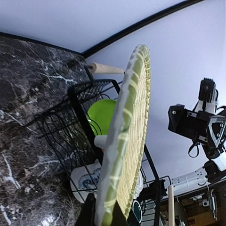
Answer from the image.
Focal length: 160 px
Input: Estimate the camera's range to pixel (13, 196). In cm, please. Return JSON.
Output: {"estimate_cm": 22.0}
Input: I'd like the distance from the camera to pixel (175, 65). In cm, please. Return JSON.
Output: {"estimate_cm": 76.4}
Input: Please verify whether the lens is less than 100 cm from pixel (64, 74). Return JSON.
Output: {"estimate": true}
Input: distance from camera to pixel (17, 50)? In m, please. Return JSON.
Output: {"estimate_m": 0.366}
